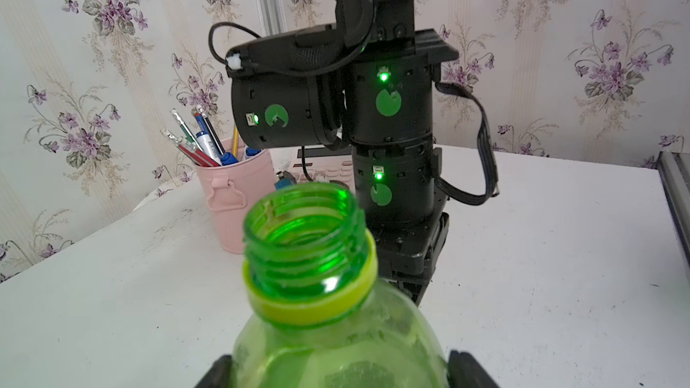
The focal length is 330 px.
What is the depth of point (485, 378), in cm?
8.1
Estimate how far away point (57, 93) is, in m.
0.481
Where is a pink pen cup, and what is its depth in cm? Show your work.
Location: (236, 184)
Edge pixels: (209, 208), (274, 186)
Size in the image = sqrt((274 - 209)^2 + (208 - 186)^2) = 69 px
Actual size ≈ 7.9 cm
Depth = focal length * actual size / size in the image = 330 * 7.9 / 69 = 37.8 cm
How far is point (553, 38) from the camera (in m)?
0.533
